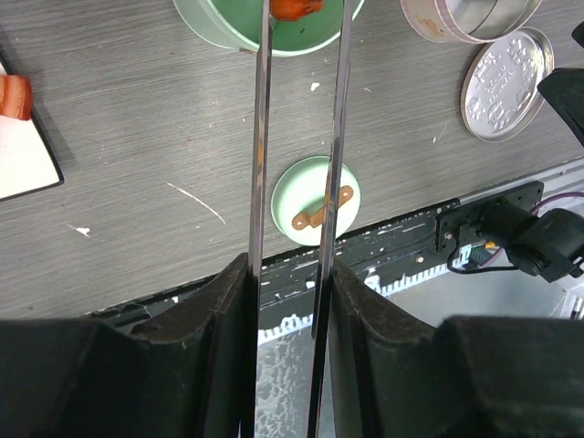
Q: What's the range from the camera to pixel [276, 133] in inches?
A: about 15.2 inches
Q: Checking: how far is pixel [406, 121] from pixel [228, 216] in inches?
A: about 9.6 inches
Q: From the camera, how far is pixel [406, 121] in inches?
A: about 17.1 inches
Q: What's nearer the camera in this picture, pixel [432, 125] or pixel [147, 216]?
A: pixel [147, 216]
